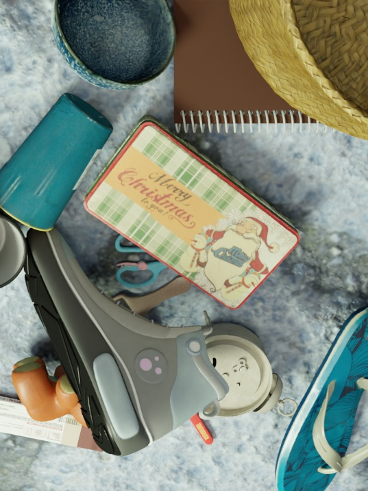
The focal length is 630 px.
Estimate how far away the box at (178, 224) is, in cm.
64.9
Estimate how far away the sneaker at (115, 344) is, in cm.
66.0
